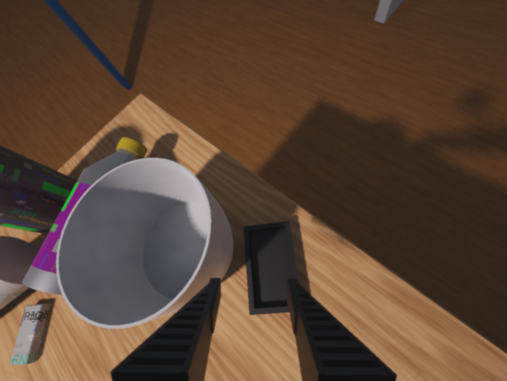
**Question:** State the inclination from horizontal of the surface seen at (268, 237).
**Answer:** about 0 deg

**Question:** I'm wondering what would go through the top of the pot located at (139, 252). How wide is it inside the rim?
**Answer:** about 114 millimeters

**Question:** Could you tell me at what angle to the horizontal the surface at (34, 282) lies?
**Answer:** about 2 deg

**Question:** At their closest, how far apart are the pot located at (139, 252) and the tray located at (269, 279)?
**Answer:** about 11 millimeters

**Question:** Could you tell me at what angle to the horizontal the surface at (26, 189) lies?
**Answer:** about 90 deg

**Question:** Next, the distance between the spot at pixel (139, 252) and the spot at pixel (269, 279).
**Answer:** about 139 millimeters

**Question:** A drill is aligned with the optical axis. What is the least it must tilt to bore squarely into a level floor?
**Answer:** about 24 deg

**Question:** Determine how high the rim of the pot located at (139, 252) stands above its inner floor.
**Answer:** about 84 millimeters

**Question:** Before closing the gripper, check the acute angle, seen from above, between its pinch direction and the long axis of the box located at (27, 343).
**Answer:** about 85 deg

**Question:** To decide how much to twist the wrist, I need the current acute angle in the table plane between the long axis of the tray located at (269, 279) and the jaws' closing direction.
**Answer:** about 85 deg

